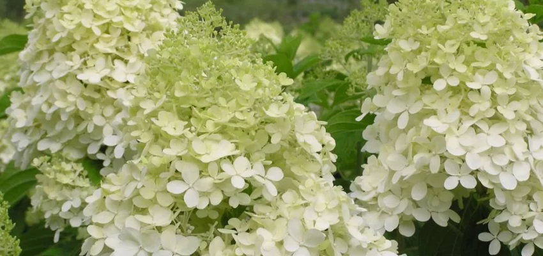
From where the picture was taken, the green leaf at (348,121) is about 87.2 centimeters away.
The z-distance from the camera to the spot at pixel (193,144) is 67.6 centimeters.
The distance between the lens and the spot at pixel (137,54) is 90.3 centimeters.
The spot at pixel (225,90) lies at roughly 70.0 centimeters from the camera.
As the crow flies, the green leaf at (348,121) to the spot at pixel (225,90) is 19.9 centimeters.
